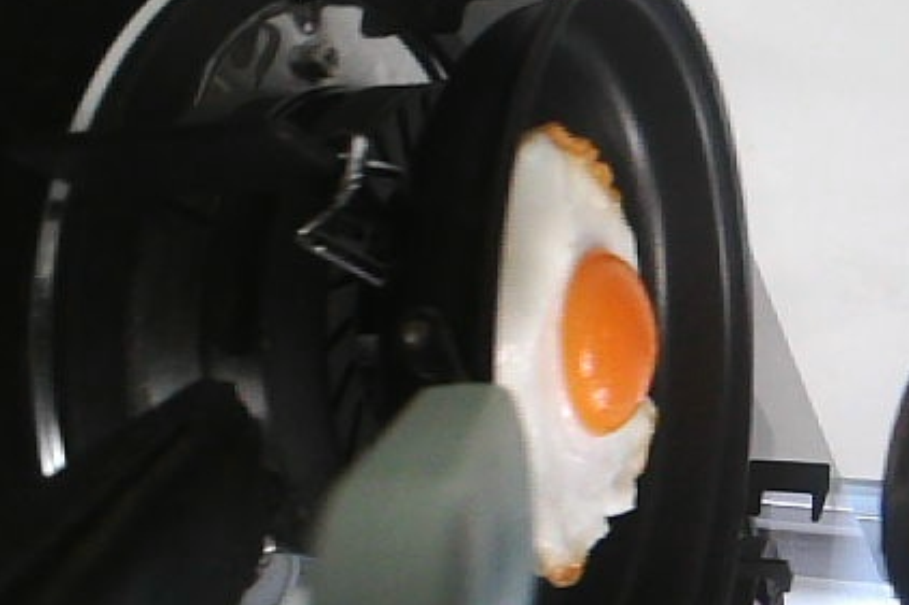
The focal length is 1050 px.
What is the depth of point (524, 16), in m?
0.183
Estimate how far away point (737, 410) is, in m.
0.299
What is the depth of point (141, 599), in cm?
7.8
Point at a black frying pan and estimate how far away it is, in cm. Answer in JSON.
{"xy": [606, 57], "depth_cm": 25.2}
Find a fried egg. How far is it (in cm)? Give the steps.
Position in the image: (576, 341)
Opposite edges: (576, 136), (576, 580)
Size in pixels = 580 - 136 = 444 px
True size ≈ 9.5 cm
Distance from the camera = focal length × true size / size in pixels = 1050 × 9.5 / 444 = 22.5 cm
